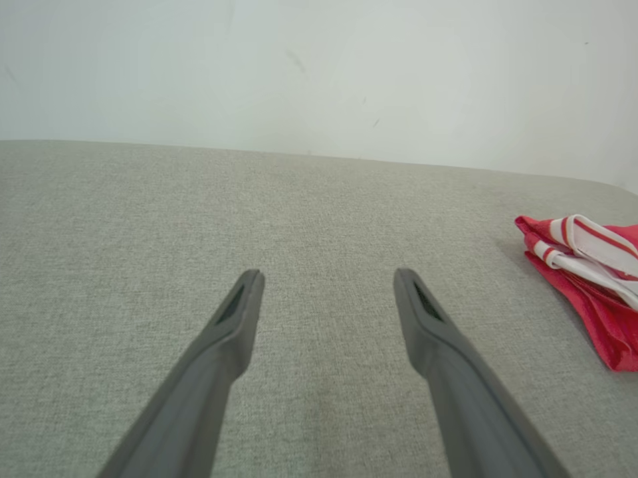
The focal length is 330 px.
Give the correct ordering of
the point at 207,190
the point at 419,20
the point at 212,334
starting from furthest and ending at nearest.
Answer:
1. the point at 419,20
2. the point at 207,190
3. the point at 212,334

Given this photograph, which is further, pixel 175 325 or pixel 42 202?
pixel 42 202

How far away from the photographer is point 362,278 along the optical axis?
219 mm

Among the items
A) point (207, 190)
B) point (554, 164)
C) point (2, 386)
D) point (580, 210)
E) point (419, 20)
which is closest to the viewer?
point (2, 386)

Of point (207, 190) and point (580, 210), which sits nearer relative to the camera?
point (207, 190)

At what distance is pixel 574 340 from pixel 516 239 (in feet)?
0.347

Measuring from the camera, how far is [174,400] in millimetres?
61

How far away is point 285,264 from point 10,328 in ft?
0.483

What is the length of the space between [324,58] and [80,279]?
0.498 metres

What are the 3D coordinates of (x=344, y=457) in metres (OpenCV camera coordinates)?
(0.011, 0.093, 0.140)

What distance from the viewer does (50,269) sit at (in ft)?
0.621

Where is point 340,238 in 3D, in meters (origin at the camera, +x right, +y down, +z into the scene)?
(0.016, -0.001, 0.251)

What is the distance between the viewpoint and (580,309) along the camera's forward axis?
220 mm

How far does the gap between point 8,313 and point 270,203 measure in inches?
7.07

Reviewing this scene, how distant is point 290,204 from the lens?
282 mm

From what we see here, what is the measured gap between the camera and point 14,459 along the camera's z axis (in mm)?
120

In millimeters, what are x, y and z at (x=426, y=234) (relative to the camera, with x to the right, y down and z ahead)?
(89, -4, 275)

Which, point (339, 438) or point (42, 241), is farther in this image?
point (42, 241)

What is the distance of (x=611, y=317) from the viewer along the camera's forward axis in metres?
0.213

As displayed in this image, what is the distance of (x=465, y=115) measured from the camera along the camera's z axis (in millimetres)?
647

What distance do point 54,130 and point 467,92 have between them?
738 mm

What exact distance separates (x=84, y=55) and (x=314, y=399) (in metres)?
0.587

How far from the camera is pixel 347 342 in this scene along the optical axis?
18.0cm
